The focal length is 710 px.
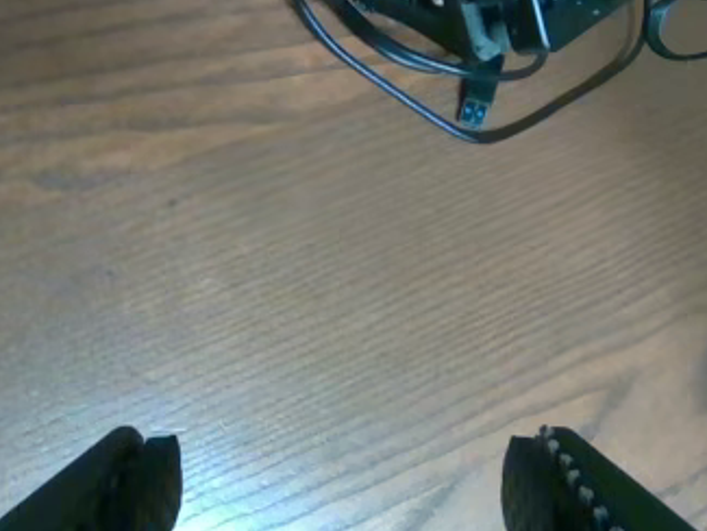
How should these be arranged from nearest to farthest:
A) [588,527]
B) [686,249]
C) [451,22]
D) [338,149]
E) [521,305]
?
1. [588,527]
2. [451,22]
3. [338,149]
4. [521,305]
5. [686,249]

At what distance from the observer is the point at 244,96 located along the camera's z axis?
310 mm

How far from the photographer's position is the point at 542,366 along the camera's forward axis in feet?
1.165

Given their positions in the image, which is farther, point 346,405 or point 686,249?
point 686,249

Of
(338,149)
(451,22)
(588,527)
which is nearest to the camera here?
(588,527)

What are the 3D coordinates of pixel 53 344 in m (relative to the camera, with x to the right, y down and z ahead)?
(-0.117, 0.031, 0.276)

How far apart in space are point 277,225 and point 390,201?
0.056m

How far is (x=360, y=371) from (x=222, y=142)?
0.118 m

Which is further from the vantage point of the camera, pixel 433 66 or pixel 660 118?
pixel 660 118

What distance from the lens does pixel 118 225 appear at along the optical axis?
0.944ft

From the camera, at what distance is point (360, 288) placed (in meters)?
0.323

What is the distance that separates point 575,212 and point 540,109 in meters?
0.056

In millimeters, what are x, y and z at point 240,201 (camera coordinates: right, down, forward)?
(-49, -28, 306)

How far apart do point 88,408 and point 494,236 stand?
0.201 m

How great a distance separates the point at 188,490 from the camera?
29.0 centimetres

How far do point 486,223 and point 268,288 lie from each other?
0.115 metres

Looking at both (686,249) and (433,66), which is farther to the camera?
(686,249)

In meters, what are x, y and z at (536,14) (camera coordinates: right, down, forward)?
(0.058, -0.079, 0.218)

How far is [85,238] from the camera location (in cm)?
28.3

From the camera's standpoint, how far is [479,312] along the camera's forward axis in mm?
345

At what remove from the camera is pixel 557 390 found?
1.172 ft

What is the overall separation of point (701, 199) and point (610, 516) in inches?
14.76

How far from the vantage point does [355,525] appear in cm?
31.5
